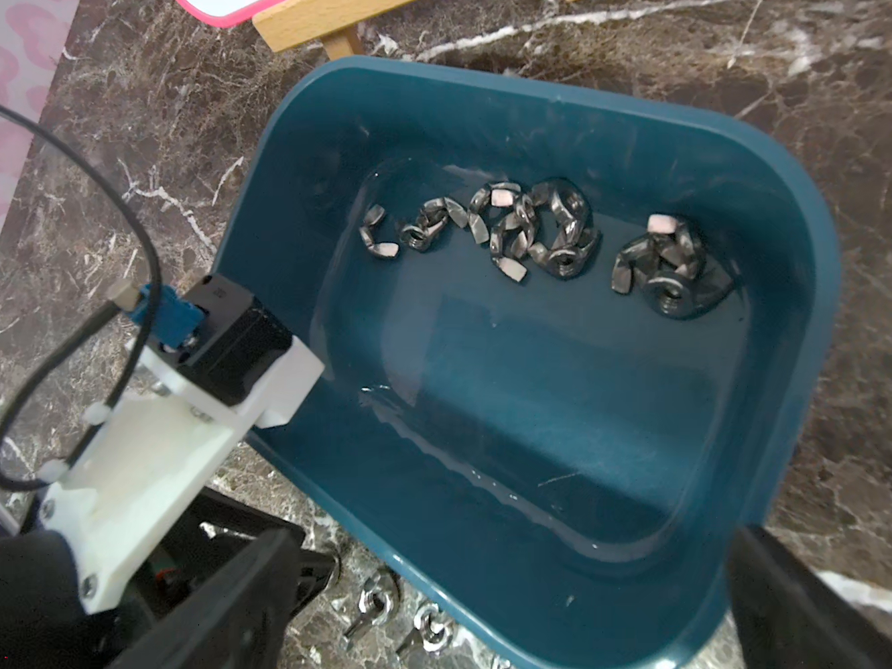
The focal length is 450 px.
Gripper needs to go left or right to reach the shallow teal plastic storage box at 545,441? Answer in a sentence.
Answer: From the hand's current position, the shallow teal plastic storage box at 545,441 is to the right.
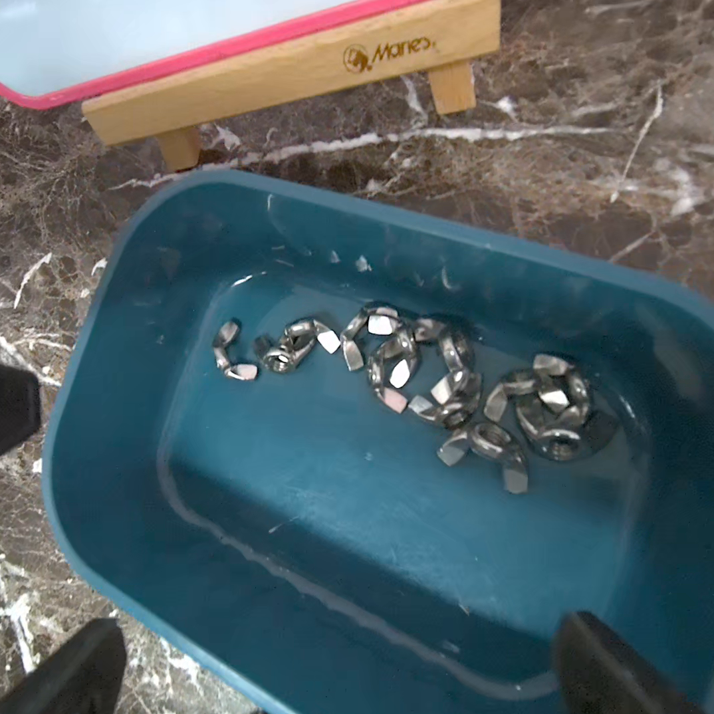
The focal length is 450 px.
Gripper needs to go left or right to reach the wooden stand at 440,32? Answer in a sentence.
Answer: From the hand's current position, the wooden stand at 440,32 is to the right.
